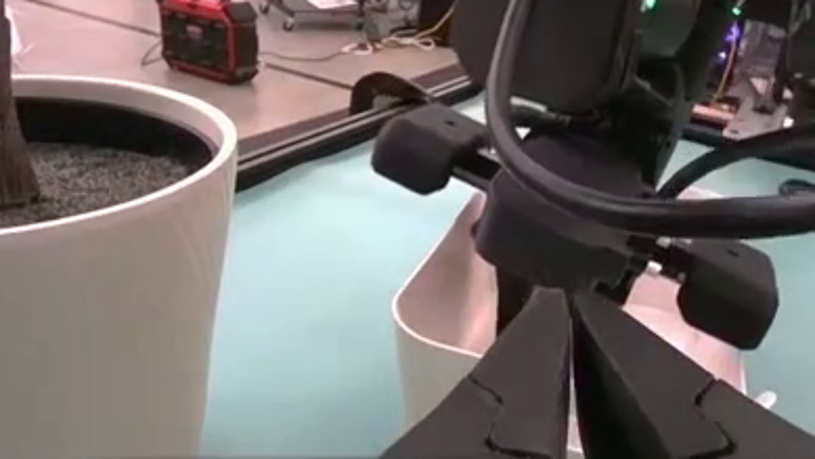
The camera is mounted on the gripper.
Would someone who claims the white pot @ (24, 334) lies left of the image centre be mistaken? no
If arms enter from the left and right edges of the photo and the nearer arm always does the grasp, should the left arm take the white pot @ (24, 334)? yes
